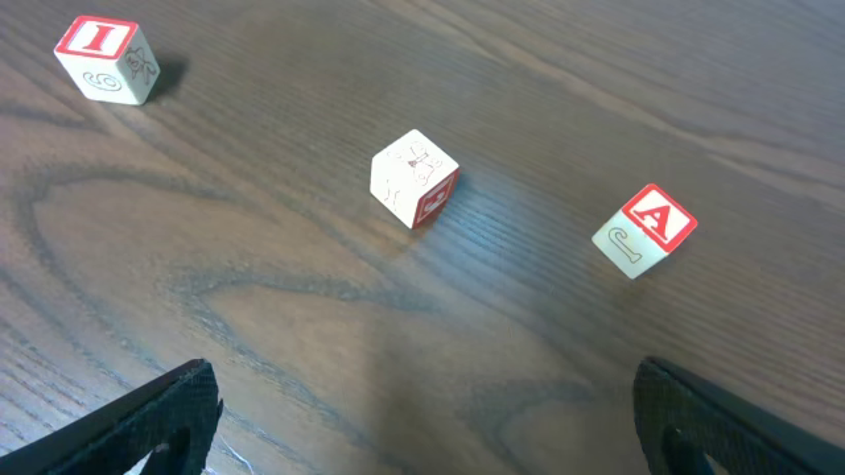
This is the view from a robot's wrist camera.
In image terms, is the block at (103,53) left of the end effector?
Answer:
Yep.
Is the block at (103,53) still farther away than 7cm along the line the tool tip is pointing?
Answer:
Yep.
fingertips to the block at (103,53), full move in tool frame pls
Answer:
15.5cm left, 6.6cm up and 15.3cm forward.
